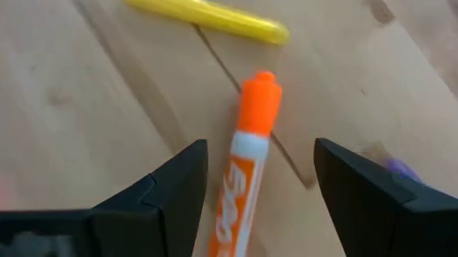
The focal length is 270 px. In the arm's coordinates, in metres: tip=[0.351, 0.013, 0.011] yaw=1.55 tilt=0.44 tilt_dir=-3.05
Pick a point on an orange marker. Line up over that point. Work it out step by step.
Orange marker: pixel (261, 89)
Spot straight below the gripper: (265, 149)
Offset right in the image ≈ -0.002 m
Offset up in the image ≈ 0.027 m
Image right, in the arm's axes = (cos(yaw), sin(yaw)) = (cos(1.55), sin(1.55)) = (0.021, 1.000)
Image up, in the arm's axes = (-sin(yaw), cos(yaw)) = (-1.000, 0.021)
Move = offset right * image right + offset up * image up = -0.002 * (0.021, 1.000) + 0.027 * (-1.000, 0.021) = (-0.027, -0.001) m
Goal = tip + move = (0.351, 0.013) + (-0.027, -0.001) = (0.324, 0.012) m
Length of the move = sqrt((-0.027)^2 + (-0.001)^2) = 0.027 m
Lined up already (within 0.02 m)? 0.027 >= 0.02, so no
